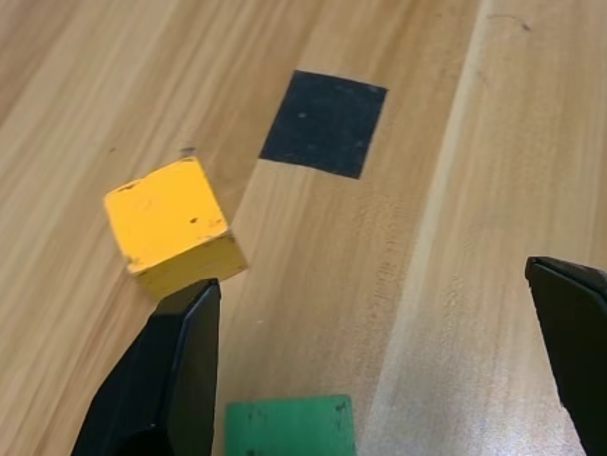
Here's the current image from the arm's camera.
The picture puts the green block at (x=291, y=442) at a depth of 163 millimeters.
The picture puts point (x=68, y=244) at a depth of 251 millimeters.
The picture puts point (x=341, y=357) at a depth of 215 millimeters.
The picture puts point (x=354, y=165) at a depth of 254 millimeters.
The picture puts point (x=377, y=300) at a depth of 224 millimeters.
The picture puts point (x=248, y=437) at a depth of 165 millimeters.
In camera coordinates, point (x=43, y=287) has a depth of 242 millimeters.
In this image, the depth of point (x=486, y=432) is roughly 196 millimeters.
